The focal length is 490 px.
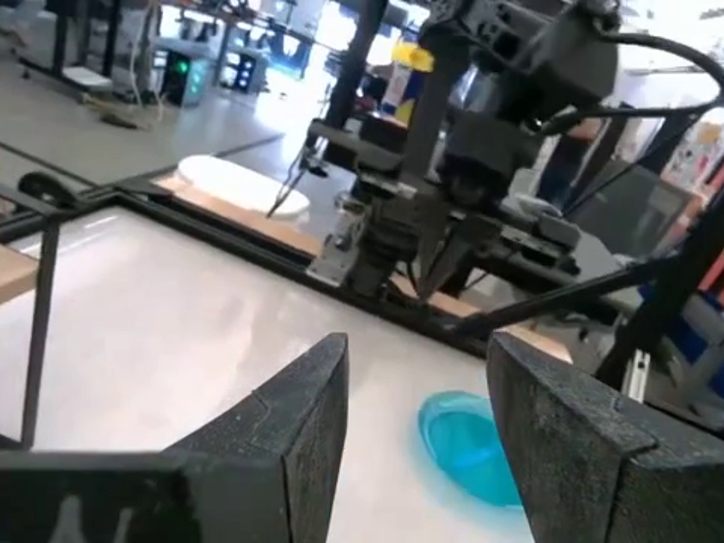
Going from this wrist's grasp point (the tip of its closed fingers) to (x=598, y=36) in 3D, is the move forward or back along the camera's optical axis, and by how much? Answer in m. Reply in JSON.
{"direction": "forward", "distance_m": 0.231}

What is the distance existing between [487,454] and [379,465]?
0.118m

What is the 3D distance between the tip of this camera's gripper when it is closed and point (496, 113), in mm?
328

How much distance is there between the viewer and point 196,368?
471mm

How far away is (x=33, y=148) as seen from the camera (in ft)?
9.221

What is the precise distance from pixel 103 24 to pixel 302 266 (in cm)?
453.7

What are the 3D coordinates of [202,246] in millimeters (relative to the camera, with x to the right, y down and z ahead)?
(-223, -35, 694)

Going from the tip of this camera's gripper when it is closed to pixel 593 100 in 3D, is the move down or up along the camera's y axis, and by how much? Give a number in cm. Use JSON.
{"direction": "up", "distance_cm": 13.9}

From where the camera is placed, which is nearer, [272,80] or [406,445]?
[406,445]

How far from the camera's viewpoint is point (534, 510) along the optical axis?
8.2 centimetres

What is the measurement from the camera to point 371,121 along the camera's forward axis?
103.0 centimetres

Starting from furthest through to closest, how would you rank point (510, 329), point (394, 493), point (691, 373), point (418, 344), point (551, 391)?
point (691, 373) → point (510, 329) → point (418, 344) → point (394, 493) → point (551, 391)

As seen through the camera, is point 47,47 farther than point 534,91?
Yes

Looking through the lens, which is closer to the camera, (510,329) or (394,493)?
(394,493)

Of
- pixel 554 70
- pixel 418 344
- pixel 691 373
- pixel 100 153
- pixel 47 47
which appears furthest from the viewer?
pixel 47 47

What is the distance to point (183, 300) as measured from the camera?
1.842 ft

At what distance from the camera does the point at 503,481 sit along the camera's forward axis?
45.9 centimetres

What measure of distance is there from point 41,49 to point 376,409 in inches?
198.65

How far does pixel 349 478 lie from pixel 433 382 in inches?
8.38

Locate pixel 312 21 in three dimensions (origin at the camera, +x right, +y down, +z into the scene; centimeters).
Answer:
(-45.1, -231.2, 454.4)

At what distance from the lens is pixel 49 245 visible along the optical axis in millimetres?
267

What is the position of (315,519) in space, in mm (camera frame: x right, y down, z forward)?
(-7, 39, 76)

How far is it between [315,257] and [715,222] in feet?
1.756

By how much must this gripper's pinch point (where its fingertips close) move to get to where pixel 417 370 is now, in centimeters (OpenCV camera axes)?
(5.6, 10.4, 50.5)

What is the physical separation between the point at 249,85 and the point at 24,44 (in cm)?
187.1

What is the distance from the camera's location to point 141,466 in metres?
0.035

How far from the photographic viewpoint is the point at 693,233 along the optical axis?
1.958 ft
